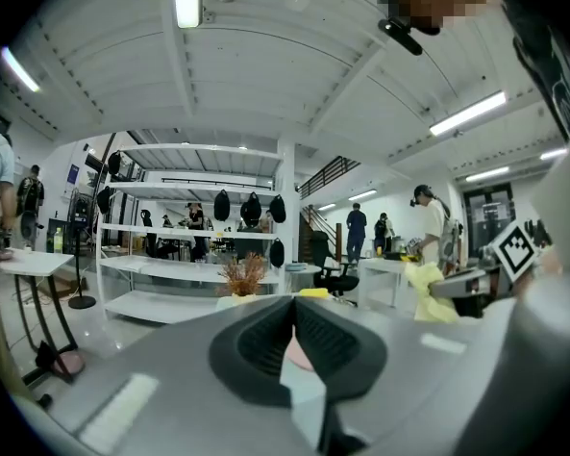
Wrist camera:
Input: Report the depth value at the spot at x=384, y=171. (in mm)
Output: ~3311mm
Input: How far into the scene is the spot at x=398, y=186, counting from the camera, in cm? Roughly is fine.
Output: ~349cm
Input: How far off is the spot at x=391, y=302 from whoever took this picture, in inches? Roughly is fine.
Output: ~68in
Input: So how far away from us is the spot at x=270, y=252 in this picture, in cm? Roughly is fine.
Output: ~129cm
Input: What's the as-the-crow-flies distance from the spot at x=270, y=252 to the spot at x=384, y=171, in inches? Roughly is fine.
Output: ~153in
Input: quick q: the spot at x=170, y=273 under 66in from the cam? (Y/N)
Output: Y
